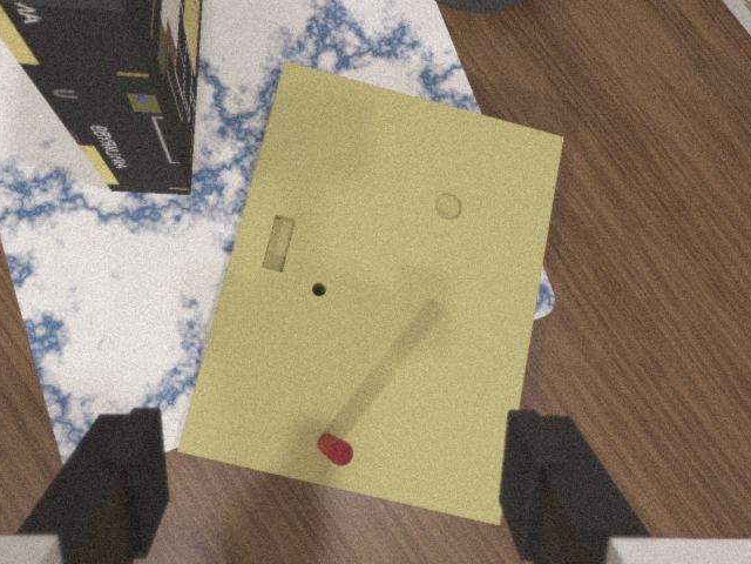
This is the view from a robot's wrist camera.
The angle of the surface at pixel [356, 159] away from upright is 90 deg.
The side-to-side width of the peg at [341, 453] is 0.9 centimeters.
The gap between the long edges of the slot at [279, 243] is 1.0 centimeters.
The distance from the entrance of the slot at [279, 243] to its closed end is 0.7 centimeters.
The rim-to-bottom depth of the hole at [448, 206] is 0.3 centimeters.
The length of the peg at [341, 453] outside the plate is 5.1 centimeters.
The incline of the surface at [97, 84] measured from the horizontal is 90 deg.
